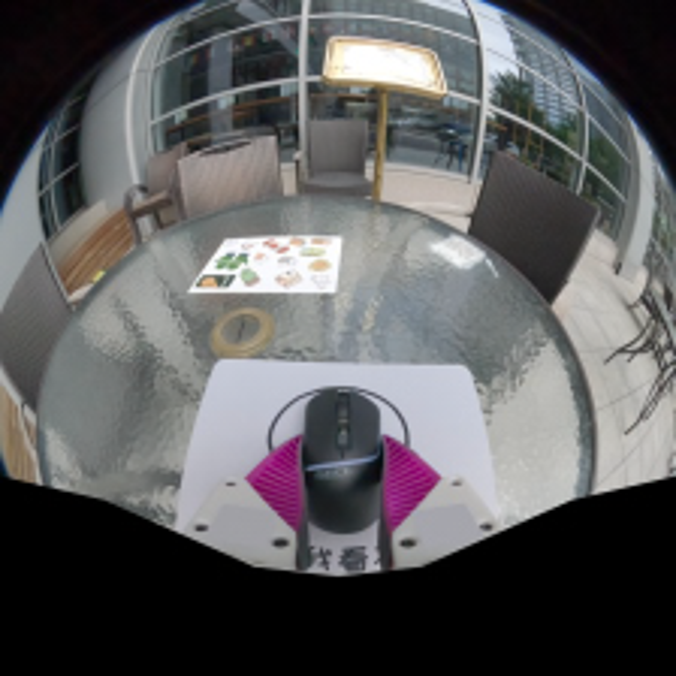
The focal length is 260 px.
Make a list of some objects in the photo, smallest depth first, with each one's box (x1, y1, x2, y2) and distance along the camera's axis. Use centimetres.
1. white mouse pad: [175, 359, 498, 573]; 22.3 cm
2. tape roll: [211, 308, 275, 359]; 27.1 cm
3. sticker sheet: [190, 235, 341, 293]; 37.6 cm
4. wicker chair: [468, 151, 601, 302]; 69.0 cm
5. wicker chair: [172, 136, 284, 220]; 97.7 cm
6. wicker chair: [124, 142, 187, 244]; 178.5 cm
7. wicker chair: [296, 118, 371, 196]; 183.5 cm

